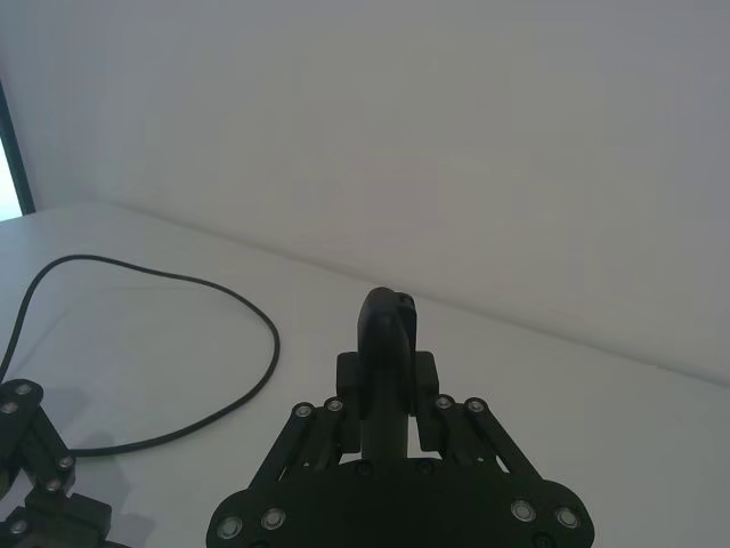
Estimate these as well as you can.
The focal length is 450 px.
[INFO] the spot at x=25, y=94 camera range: 58.6 centimetres.
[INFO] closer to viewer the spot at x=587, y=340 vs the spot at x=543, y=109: The spot at x=543, y=109.
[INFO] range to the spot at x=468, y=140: 35.2 centimetres.
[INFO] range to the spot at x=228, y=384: 30.0 centimetres.
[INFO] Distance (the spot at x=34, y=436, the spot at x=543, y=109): 35.5 centimetres.
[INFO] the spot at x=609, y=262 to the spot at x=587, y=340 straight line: 7.5 centimetres.
